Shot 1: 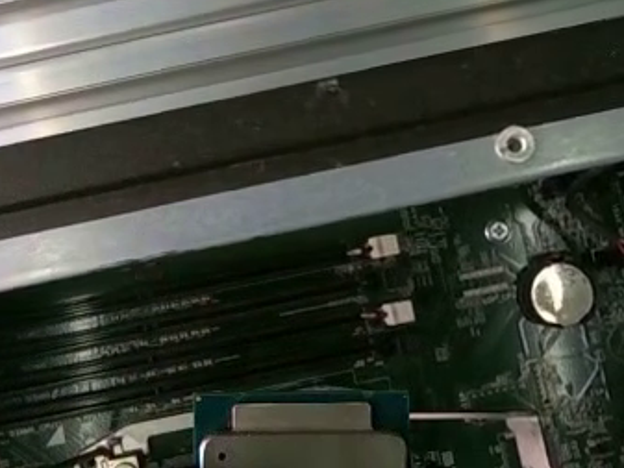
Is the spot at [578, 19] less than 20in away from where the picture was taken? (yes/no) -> Yes
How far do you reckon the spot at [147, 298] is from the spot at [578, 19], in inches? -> 7.4
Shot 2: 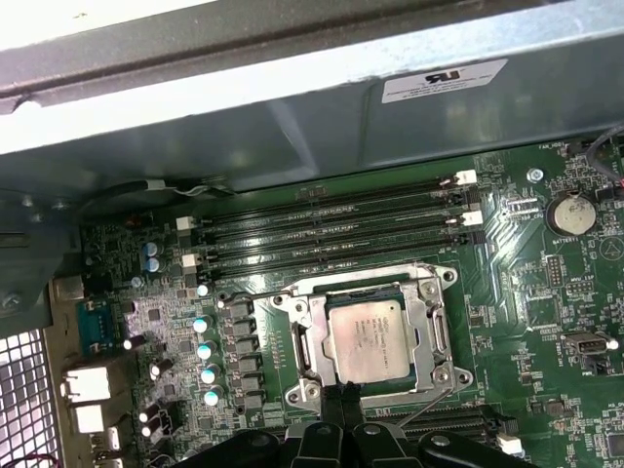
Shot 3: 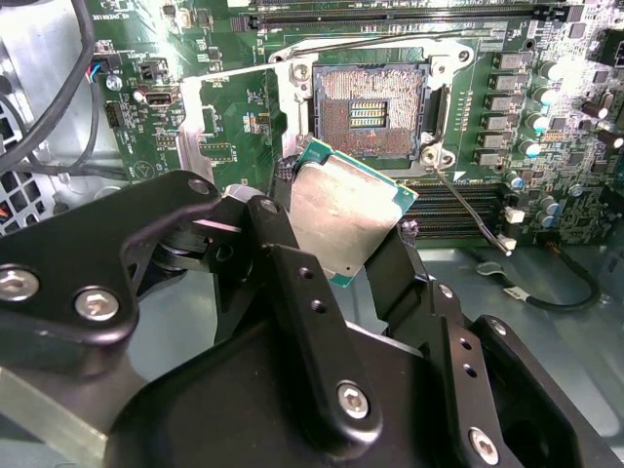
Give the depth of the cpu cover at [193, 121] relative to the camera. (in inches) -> 6.6
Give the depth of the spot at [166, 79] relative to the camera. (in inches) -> 7.9
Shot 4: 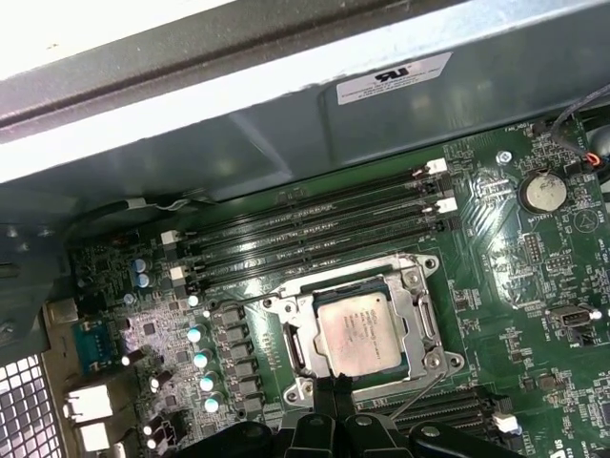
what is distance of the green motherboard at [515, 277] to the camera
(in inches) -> 8.0
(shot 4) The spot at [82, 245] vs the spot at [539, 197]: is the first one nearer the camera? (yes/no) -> No
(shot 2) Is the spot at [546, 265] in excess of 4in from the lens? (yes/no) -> Yes
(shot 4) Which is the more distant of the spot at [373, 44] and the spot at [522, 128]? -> spot at [522, 128]
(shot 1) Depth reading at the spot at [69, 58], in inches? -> 10.5
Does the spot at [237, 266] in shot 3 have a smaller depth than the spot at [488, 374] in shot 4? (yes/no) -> Yes
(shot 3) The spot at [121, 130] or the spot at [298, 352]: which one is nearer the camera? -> spot at [298, 352]
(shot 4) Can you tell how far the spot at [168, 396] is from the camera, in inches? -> 8.9
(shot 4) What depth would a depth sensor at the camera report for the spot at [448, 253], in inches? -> 8.1
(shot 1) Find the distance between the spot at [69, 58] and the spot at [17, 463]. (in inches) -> 5.7
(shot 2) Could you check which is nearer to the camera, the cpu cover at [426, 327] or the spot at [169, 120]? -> spot at [169, 120]
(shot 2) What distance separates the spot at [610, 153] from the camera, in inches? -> 7.7
